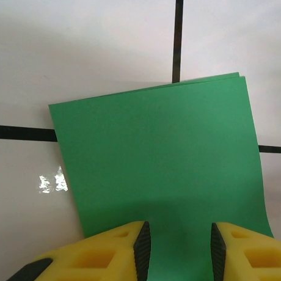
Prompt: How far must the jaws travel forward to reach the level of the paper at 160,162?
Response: Roughly 0.016 m.

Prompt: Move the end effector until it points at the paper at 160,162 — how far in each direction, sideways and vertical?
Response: 0.008 m to the left, then 0.022 m up.

